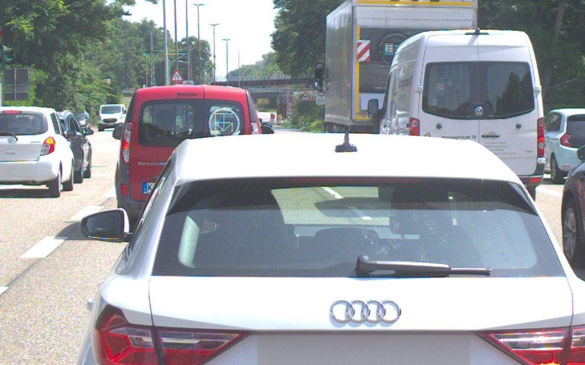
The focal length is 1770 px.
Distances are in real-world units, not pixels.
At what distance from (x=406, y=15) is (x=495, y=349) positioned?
3155 centimetres

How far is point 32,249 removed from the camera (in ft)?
61.3

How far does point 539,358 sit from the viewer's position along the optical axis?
492 cm

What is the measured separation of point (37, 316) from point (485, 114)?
12.8 meters

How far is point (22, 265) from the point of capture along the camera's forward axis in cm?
1680

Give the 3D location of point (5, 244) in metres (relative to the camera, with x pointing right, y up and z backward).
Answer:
(-3.18, -0.69, -19.62)

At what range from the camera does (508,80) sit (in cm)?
2473

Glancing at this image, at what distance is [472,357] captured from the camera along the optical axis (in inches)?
195

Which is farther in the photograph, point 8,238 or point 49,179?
point 49,179

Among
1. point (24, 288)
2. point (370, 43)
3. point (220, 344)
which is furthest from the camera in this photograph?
point (370, 43)

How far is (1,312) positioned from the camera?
13.1m

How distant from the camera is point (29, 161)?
29303 mm

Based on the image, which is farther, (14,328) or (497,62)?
(497,62)

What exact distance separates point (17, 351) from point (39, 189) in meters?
20.6

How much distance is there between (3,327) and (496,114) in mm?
13624

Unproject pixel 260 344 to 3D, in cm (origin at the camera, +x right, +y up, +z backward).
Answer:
(-9, -44, -488)

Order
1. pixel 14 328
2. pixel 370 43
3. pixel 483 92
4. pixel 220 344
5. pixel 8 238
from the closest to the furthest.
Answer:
pixel 220 344 → pixel 14 328 → pixel 8 238 → pixel 483 92 → pixel 370 43

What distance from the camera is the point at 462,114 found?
2457 centimetres

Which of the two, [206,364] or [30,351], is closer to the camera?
[206,364]

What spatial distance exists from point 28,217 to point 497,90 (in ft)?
22.0

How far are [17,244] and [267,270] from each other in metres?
14.9

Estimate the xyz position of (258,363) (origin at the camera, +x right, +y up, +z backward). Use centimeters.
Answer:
(-9, -50, -492)

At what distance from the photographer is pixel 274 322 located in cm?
487
